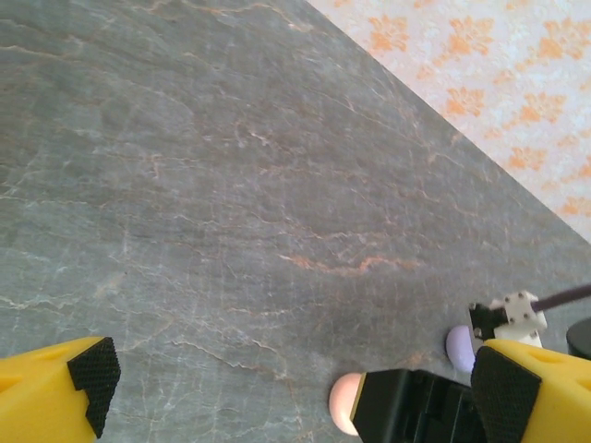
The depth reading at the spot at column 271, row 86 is 15.2 inches.
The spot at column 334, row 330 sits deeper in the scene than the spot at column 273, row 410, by 1.9 inches.
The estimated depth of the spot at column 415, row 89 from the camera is 19.9 inches.
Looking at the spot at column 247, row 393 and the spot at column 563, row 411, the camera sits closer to the spot at column 563, row 411.
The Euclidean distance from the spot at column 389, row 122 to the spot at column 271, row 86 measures 6.6 inches.
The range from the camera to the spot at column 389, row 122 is 18.3 inches.
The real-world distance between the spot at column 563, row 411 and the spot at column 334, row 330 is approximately 11.5 inches.
